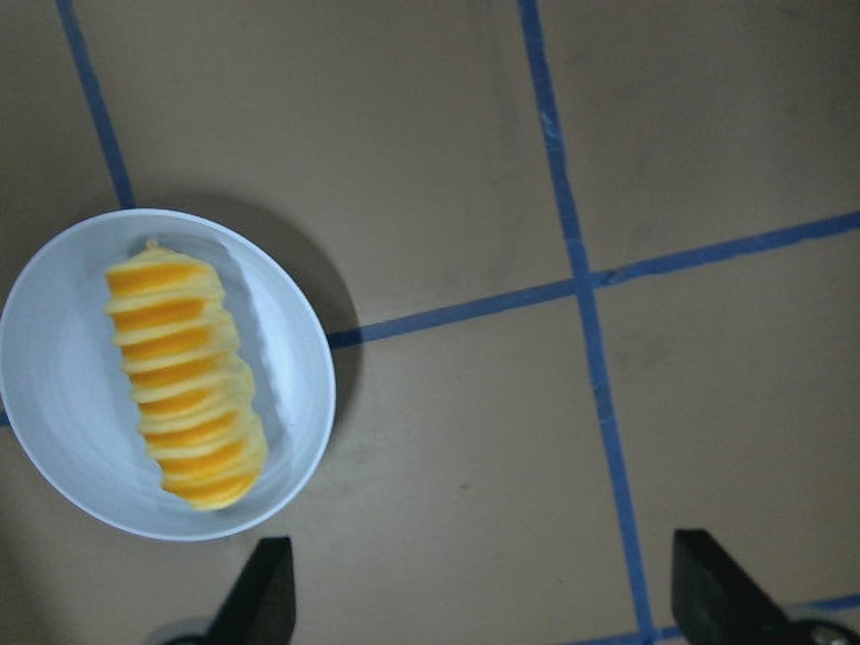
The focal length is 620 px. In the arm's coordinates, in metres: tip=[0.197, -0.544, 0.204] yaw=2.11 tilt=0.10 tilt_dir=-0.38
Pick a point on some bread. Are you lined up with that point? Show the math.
Bread: pixel (178, 336)
Where the gripper would land: (482, 365)
Offset right in the picture ≈ -0.161 m
Offset up in the picture ≈ 0.027 m
Picture right, in the arm's axes = (cos(yaw), sin(yaw)) = (cos(2.11), sin(2.11)) = (-0.513, 0.858)
Picture up, in the arm's axes = (-sin(yaw), cos(yaw)) = (-0.858, -0.513)
Move = offset right × picture right + offset up × picture up = -0.161 × (-0.513, 0.858) + 0.027 × (-0.858, -0.513) = (0.059, -0.152) m
New position = tip + move = (0.197, -0.544) + (0.059, -0.152) = (0.256, -0.696) m
Distance to move = √(0.059² + (-0.152)²) = 0.163 m
Lined up (within 0.02 m)? 0.163 ≥ 0.02, so no
